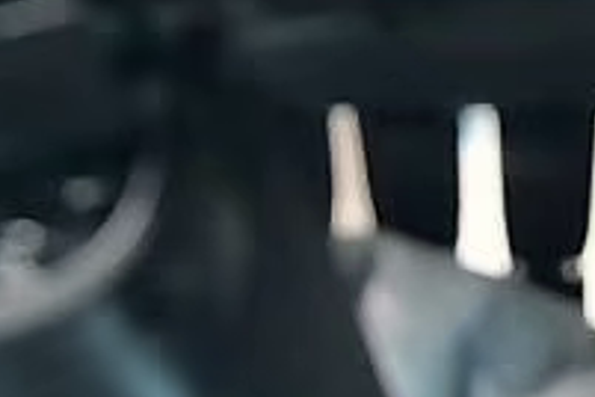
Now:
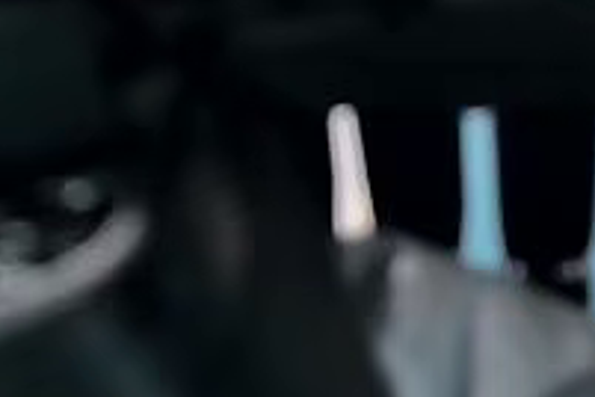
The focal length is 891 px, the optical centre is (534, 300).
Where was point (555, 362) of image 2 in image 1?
moved
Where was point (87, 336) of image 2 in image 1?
on the gripper
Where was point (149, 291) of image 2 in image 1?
on the gripper
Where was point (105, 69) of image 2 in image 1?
on the gripper
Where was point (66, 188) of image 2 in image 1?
on the gripper
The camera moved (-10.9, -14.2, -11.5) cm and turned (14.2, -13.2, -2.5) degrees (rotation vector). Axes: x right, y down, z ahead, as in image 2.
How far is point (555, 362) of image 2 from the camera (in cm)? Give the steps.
Match in image 1: it moved, so can't triangulate
Depth by eye ~ 11.1 cm
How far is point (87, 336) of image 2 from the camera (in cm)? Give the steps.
Match in image 1: it moves with the camera, so can't triangulate
Depth by eye ~ 5.9 cm
